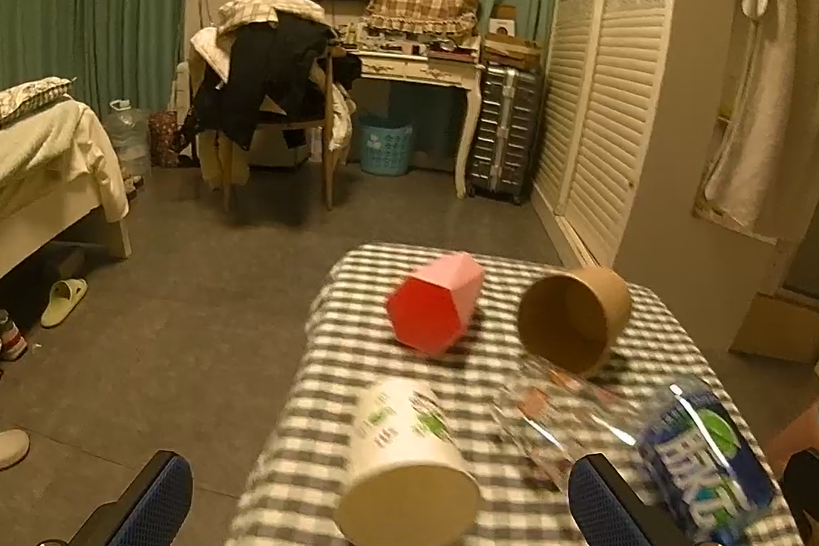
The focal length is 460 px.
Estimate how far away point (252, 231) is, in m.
1.727
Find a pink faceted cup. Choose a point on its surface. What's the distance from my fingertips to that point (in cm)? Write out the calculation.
Where the fingertips would meet: at (378, 445), depth ≈ 13.1 cm
Pink faceted cup: at (436, 299), depth ≈ 34.2 cm
Forward = object depth - fingertip depth = 34.2 - 13.1 = 21.1 cm
Right of the fingertips ≈ 4.3 cm
Down from the fingertips ≈ -5.5 cm
Total distance = √(forward² + right² + down²) = √(21.1² + 4.3² + (-5.5)²) = 22.2 cm
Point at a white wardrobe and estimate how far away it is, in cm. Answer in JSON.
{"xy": [627, 62], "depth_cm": 119.2}
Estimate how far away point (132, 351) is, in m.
1.080
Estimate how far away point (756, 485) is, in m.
0.182
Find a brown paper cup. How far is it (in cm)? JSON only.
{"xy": [575, 318], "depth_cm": 38.9}
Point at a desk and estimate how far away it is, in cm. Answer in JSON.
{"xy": [425, 69], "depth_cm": 193.5}
